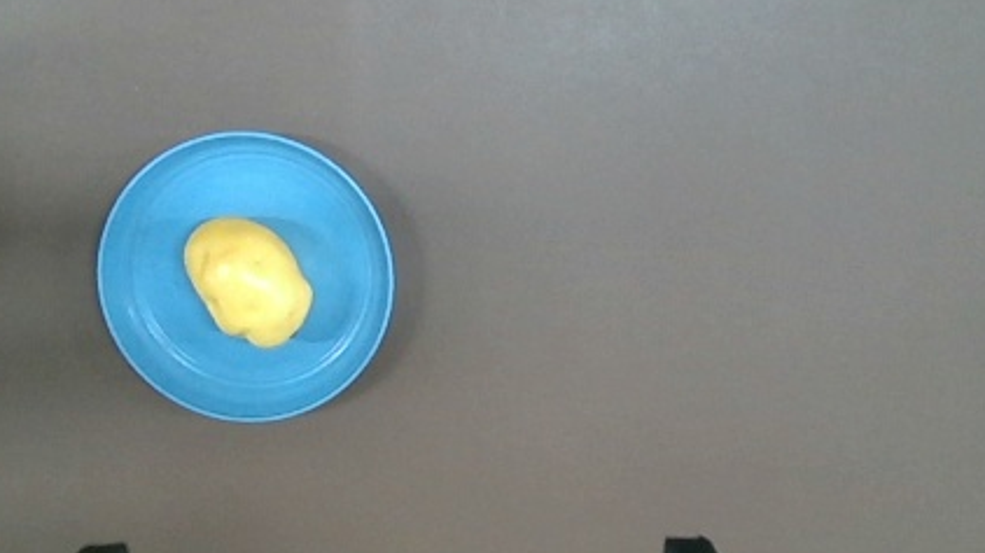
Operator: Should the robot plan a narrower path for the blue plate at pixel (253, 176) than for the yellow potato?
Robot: no
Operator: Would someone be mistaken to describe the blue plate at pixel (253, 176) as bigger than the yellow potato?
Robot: no
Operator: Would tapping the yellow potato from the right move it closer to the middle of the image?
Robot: no
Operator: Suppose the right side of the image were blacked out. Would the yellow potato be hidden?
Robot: no
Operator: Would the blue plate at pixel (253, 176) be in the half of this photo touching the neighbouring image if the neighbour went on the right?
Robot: no
